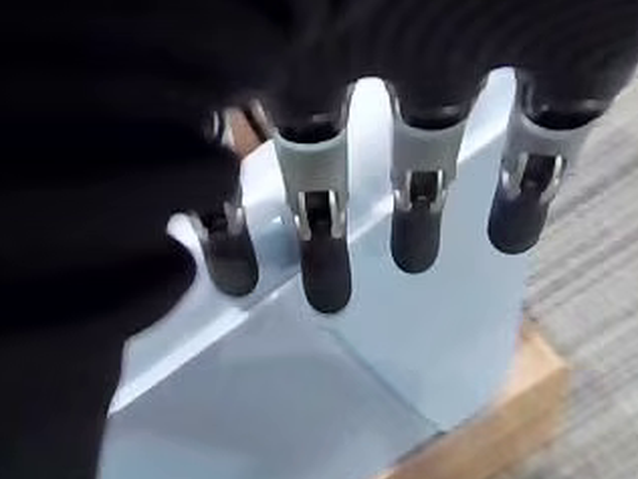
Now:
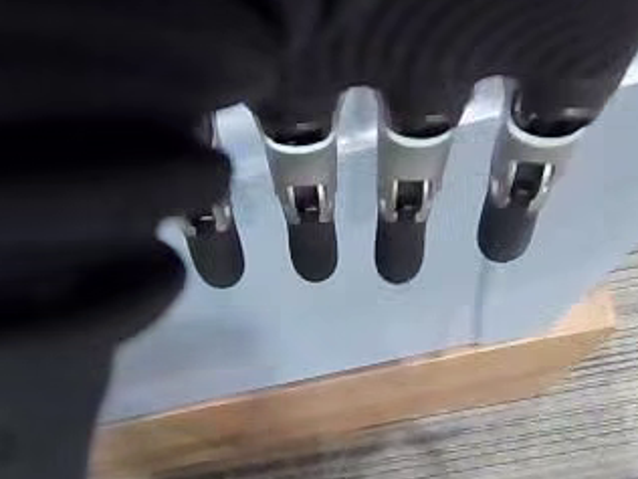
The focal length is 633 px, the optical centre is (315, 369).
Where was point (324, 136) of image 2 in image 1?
on the gripper
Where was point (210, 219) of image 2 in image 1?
on the gripper
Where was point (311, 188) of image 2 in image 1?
on the gripper
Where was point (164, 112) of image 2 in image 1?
on the gripper
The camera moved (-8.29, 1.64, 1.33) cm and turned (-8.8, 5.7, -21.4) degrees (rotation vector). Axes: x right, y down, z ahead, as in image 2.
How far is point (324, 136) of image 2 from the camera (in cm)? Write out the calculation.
Match in image 1: it moves with the camera, so can't triangulate
Depth ≈ 12.7 cm
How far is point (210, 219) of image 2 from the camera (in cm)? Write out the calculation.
Match in image 1: it moves with the camera, so can't triangulate
Depth ≈ 14.9 cm
